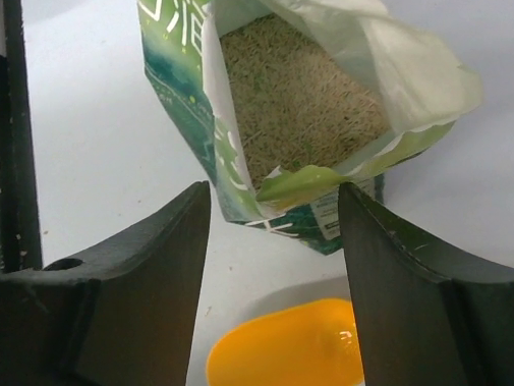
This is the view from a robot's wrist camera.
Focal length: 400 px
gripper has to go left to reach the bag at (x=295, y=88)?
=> no
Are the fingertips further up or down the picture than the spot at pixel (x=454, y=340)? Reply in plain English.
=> The fingertips are further up in the picture.
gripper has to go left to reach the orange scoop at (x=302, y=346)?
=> no
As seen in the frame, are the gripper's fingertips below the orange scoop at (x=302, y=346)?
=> No.
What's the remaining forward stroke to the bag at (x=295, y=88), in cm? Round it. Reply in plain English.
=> The remaining forward travel before the fingers are even with the bag at (x=295, y=88) is 14 cm.
